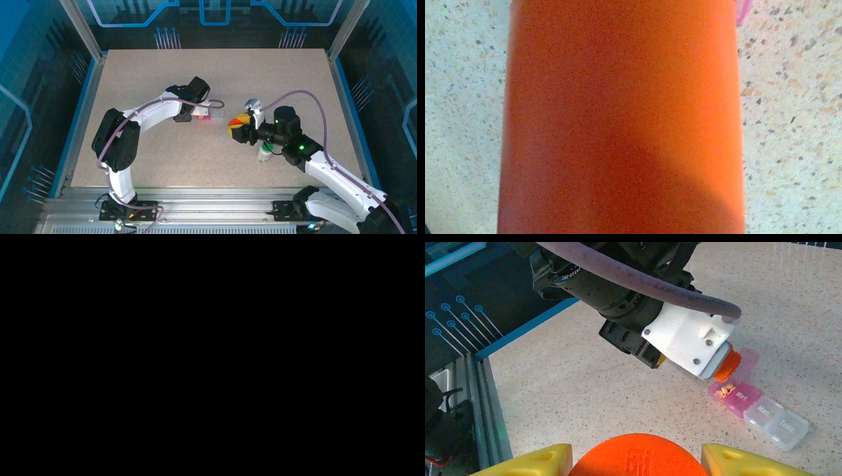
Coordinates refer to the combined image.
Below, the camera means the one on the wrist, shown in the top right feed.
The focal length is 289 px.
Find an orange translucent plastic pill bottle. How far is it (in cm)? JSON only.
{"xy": [622, 160], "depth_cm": 5.0}
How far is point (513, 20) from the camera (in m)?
0.06
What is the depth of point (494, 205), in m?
0.31
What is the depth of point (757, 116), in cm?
12.3
